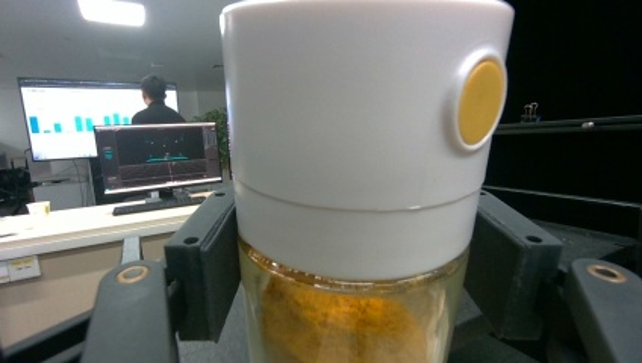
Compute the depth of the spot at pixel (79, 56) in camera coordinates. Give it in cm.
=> 359 cm.
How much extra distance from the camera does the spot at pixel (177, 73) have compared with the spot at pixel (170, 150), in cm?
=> 232 cm.
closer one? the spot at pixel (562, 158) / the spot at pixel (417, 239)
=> The spot at pixel (417, 239).
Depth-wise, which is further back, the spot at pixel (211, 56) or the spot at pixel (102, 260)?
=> The spot at pixel (211, 56).
